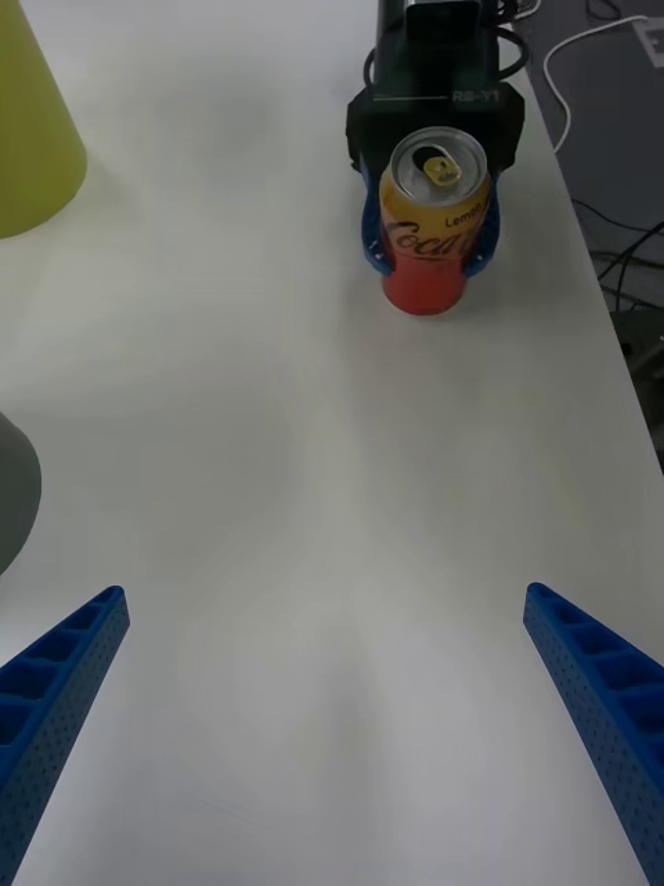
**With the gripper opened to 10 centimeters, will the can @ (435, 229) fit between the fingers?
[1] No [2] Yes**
2

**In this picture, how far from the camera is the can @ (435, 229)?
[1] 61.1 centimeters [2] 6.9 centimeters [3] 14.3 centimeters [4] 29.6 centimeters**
4

